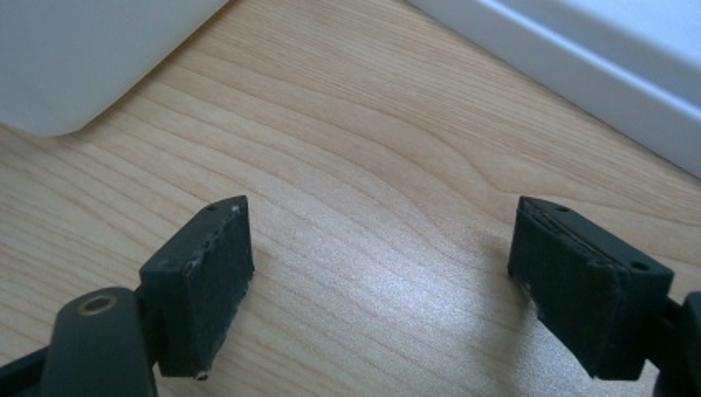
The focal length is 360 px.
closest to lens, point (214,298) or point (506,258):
point (214,298)
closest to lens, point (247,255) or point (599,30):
point (247,255)
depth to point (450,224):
11.5 centimetres
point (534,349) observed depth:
9.8 centimetres
